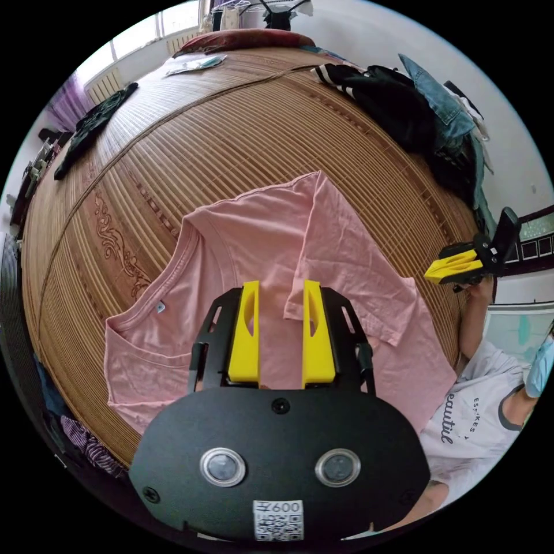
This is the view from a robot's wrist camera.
When you look at this picture and think about how far things are from the camera, which would you say is nearer, the surface at [419, 232] or the surface at [264, 138]?
The surface at [264, 138] sits closer.
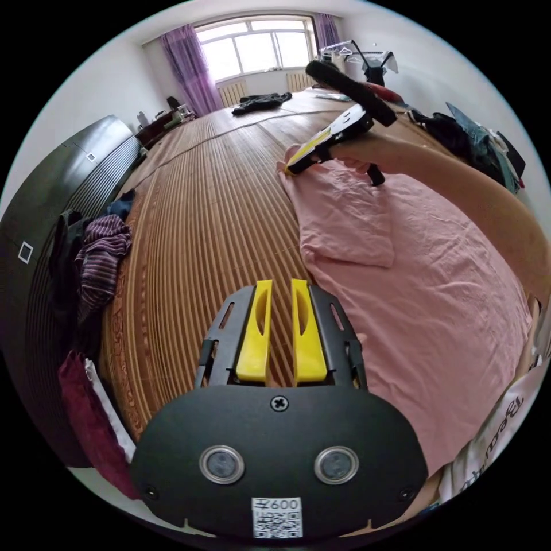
When you look at this picture and think about how far things are from the camera, which would you say is nearer, the surface at [228, 243] or the surface at [403, 282]?
The surface at [403, 282] sits closer.
